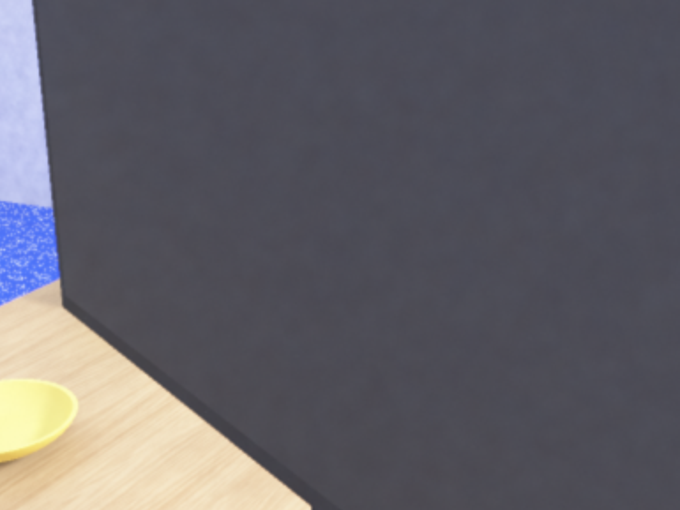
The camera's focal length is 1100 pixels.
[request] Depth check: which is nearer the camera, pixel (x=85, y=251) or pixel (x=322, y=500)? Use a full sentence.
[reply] Of pixel (x=322, y=500) and pixel (x=85, y=251), the one nearer the lens is pixel (x=322, y=500).
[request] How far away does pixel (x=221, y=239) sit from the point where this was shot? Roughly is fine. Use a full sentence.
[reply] Pixel (x=221, y=239) appears at a camera distance of 50 centimetres.
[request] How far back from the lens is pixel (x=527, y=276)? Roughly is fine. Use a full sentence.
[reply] Pixel (x=527, y=276) appears at a camera distance of 34 centimetres.
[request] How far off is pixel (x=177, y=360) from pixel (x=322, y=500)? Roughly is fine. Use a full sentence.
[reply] The straight-line distance between pixel (x=322, y=500) and pixel (x=177, y=360) is 13 centimetres.
